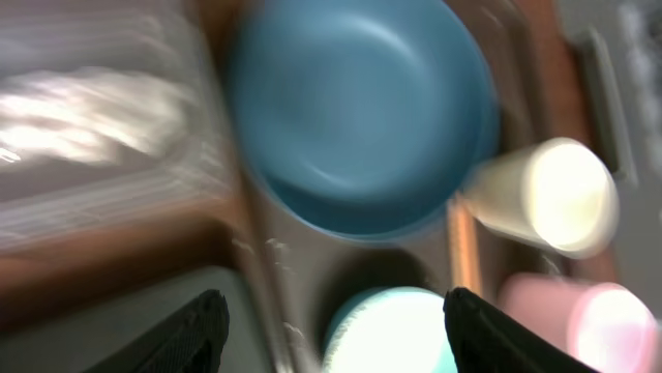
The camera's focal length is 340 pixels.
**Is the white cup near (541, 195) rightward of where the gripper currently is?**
yes

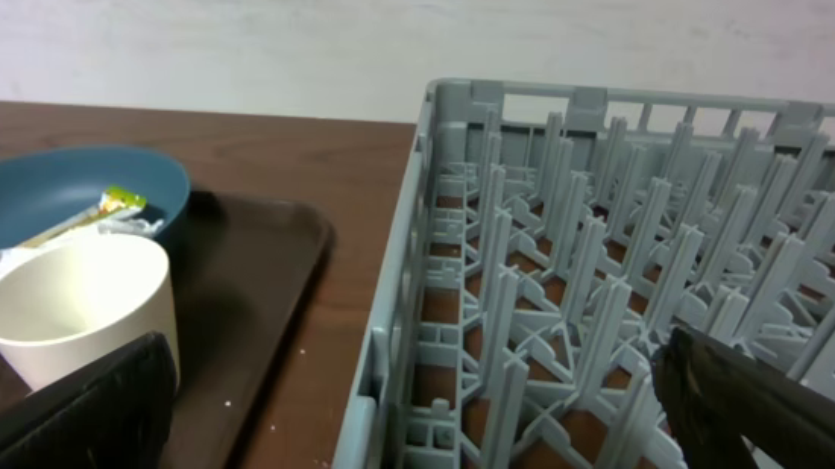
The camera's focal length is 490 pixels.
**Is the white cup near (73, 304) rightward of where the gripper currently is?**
no

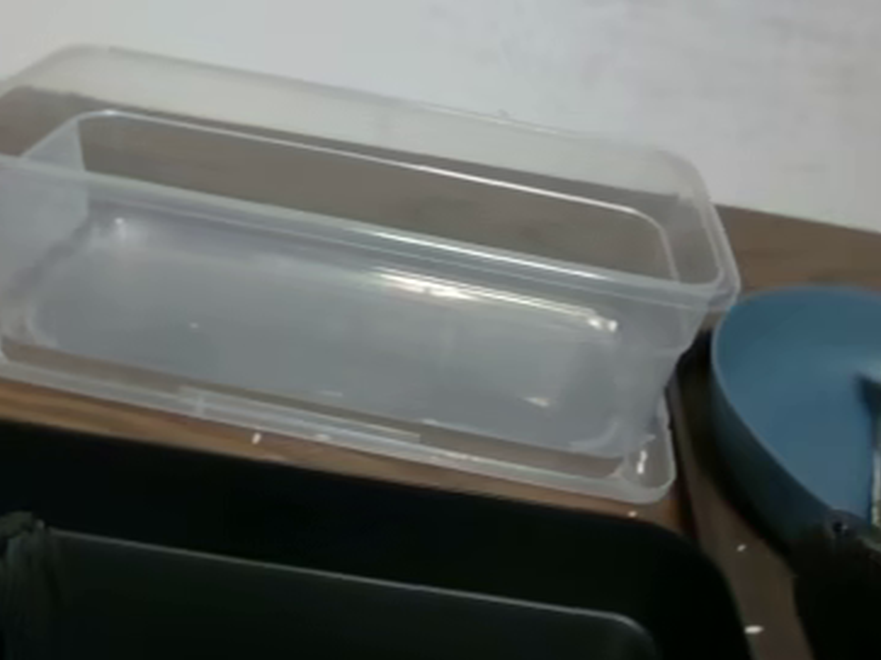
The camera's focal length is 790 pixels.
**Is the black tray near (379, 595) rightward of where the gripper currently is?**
no

